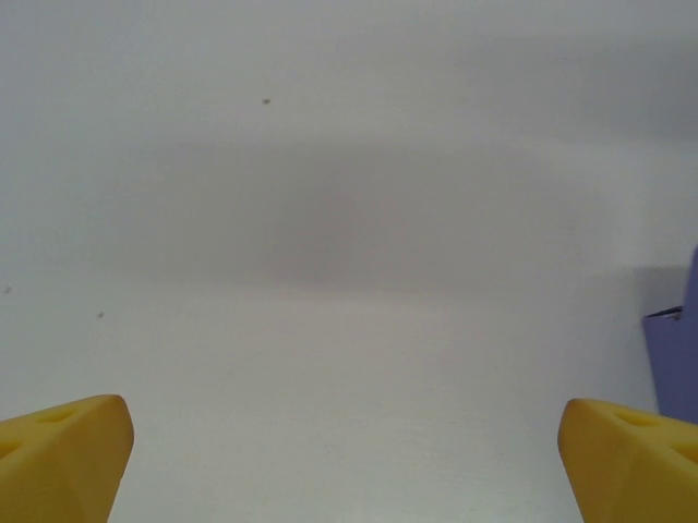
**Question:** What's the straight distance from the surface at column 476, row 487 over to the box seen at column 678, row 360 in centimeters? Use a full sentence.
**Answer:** As the crow flies, the surface at column 476, row 487 to the box seen at column 678, row 360 is 12.4 cm.

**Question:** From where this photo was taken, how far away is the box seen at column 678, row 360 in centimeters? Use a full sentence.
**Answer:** In camera coordinates, the box seen at column 678, row 360 has a depth of 21.5 cm.

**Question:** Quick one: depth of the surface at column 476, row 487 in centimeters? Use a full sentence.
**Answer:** Looking through the camera, the surface at column 476, row 487 is about 23.1 cm away.

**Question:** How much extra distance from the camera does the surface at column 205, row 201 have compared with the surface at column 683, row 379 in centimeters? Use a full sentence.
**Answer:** The additional distance from the camera to the surface at column 205, row 201, beyond the surface at column 683, row 379, is 5.8 cm.

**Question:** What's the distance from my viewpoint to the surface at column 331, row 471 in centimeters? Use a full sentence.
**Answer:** The depth of the surface at column 331, row 471 is 23.3 cm.

